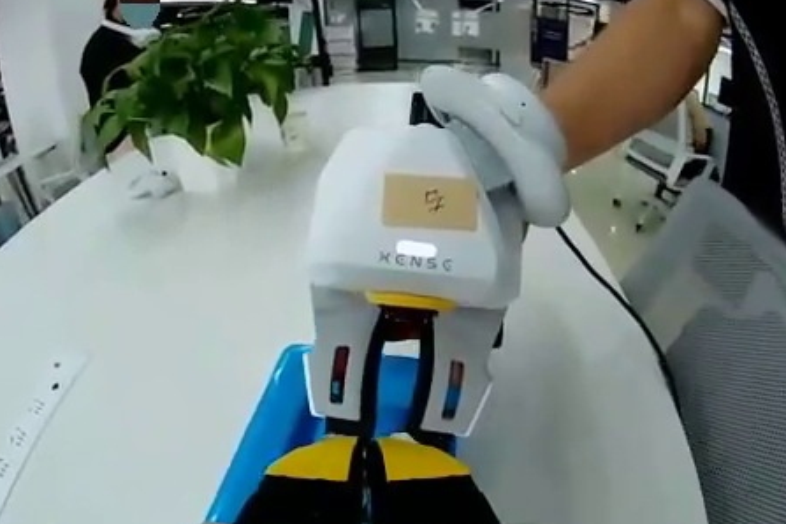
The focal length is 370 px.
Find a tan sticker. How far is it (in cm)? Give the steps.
Location: (417, 199)
Edge pixels: (384, 199), (477, 205)
Apparent span = sqrt((477 - 384)^2 + (205 - 199)^2) = 93 px
Actual span: about 2.5 cm
Distance from the camera = focal length * actual span / apparent span = 370 * 2.5 / 93 = 9.9 cm
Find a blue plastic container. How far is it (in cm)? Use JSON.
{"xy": [280, 426], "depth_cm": 23.1}
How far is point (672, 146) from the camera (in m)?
1.461
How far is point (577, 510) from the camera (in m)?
0.178
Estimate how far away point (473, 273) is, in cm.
9.3
